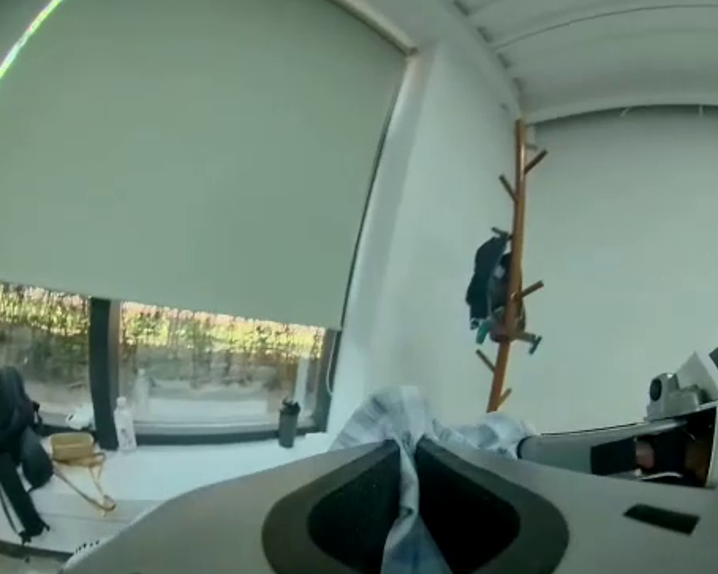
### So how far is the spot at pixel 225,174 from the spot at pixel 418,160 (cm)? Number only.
71.3

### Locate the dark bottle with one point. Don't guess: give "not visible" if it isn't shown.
288,421

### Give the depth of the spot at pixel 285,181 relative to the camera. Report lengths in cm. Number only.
84.5

